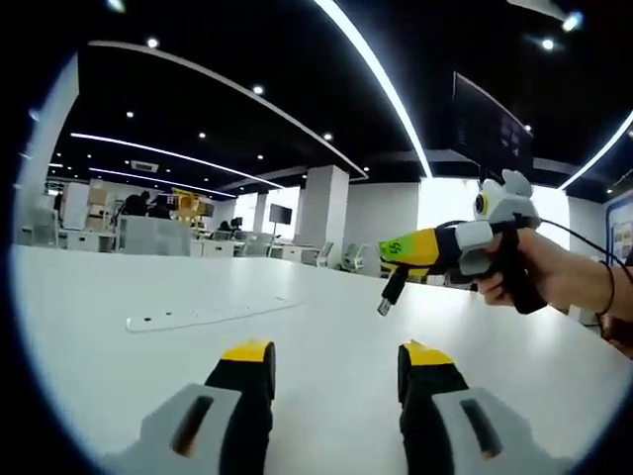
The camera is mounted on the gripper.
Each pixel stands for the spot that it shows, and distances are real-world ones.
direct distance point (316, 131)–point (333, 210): 5.7ft
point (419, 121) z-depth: 8.6ft
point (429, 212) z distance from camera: 14.6ft
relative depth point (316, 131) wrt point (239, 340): 10.5ft
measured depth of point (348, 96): 7.8ft
